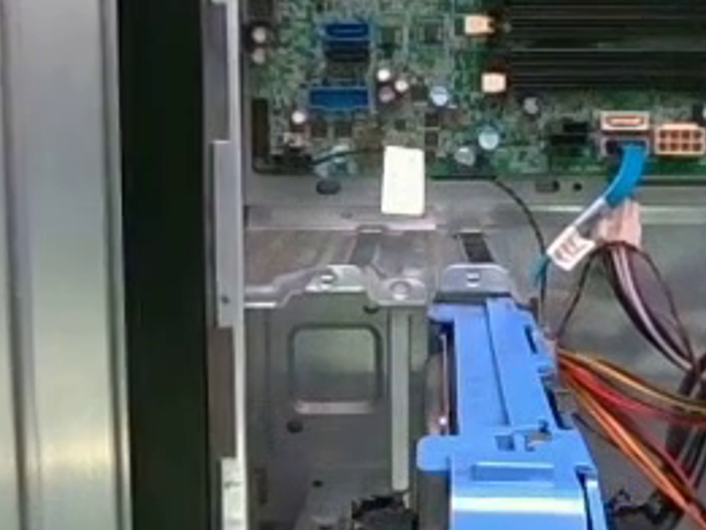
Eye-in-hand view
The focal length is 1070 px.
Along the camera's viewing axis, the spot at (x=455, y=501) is 135 mm out.
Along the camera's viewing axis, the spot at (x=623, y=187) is 352 mm out.
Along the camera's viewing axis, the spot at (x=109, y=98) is 421 mm out.
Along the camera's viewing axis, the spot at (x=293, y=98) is 400 mm out.
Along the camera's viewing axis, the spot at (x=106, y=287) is 434 mm out.
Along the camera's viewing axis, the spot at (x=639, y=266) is 411 mm out.
